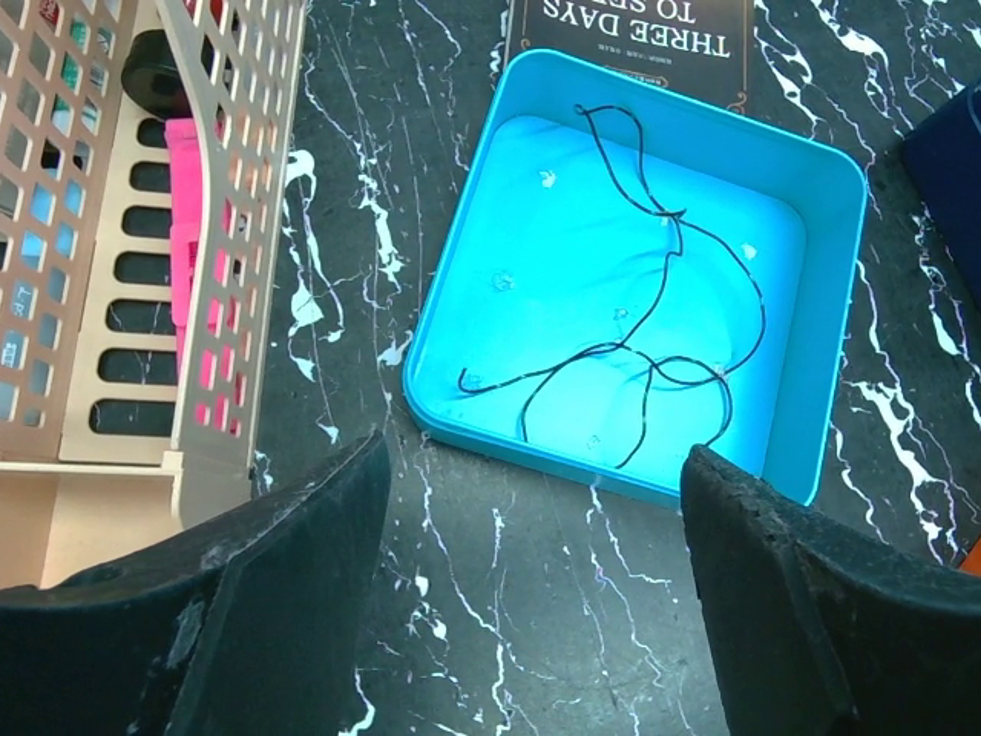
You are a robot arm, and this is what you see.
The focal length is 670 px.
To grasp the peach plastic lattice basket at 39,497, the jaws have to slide left.
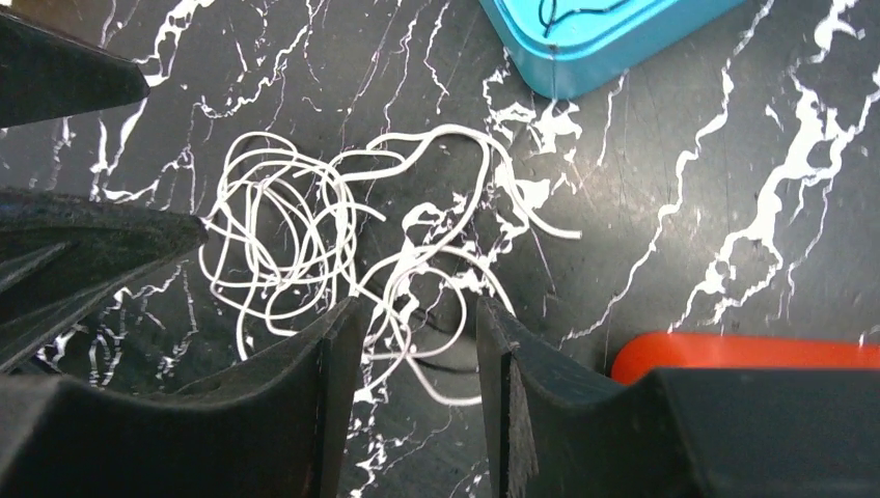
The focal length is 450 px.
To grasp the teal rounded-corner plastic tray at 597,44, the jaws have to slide right.
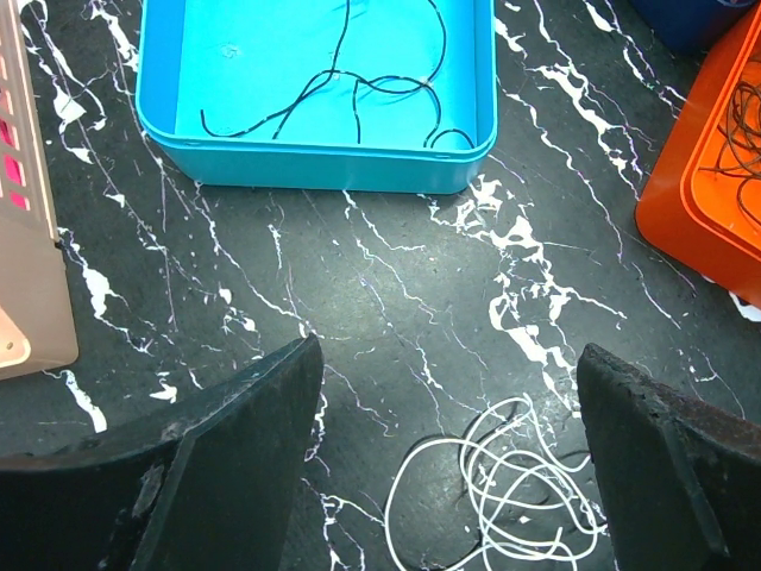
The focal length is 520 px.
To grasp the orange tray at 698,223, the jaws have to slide right.
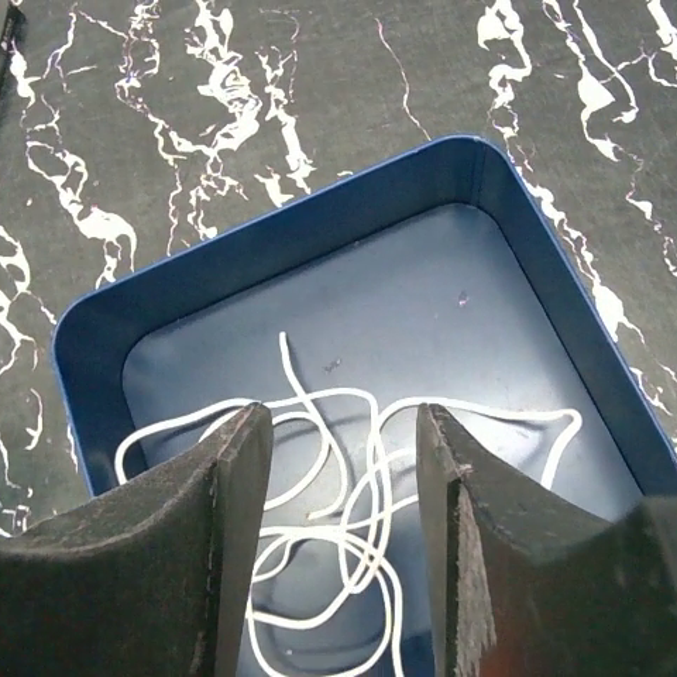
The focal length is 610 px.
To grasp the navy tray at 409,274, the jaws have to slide right.
